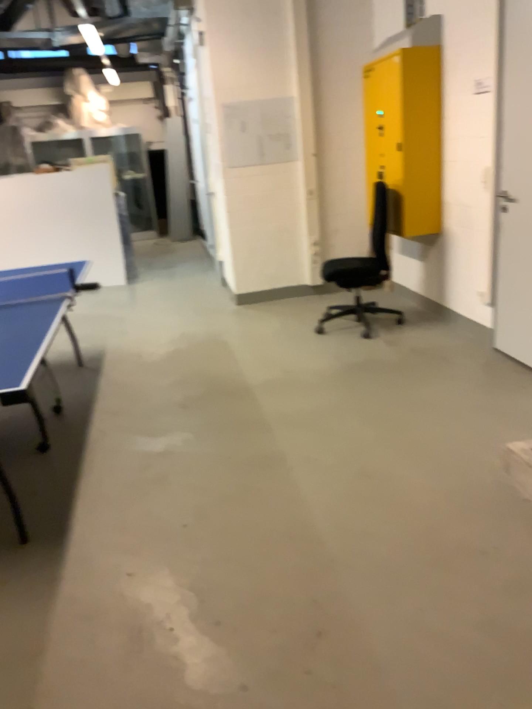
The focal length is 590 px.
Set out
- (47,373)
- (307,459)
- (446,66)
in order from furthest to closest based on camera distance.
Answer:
(446,66), (47,373), (307,459)

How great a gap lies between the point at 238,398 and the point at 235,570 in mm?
1556

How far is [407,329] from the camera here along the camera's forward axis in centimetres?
452

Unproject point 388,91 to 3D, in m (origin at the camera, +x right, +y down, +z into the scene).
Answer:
(0.89, -1.85, 4.31)

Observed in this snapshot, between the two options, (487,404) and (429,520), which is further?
(487,404)

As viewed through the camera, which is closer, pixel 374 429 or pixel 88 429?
pixel 374 429

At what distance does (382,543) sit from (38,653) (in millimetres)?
1220

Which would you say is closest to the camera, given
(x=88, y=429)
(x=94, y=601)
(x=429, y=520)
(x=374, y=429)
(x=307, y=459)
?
(x=94, y=601)

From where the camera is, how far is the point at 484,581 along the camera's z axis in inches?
77.7

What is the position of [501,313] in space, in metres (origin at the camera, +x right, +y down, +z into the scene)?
(1.48, -0.21, 3.72)

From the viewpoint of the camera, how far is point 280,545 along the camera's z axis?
2254 millimetres

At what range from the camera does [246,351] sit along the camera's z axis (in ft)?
14.5

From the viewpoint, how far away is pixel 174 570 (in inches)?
85.3

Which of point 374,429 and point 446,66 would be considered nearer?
point 374,429

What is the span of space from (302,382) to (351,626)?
2032mm

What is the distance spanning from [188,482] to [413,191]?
2.85 metres

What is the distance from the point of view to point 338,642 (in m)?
1.79

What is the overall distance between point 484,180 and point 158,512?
113 inches

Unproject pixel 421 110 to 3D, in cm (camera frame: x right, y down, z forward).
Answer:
(112, -168, 424)

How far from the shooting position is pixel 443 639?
176cm

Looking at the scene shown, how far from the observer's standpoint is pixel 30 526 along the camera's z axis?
8.27ft

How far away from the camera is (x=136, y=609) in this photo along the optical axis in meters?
2.00

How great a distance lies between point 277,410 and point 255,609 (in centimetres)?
155
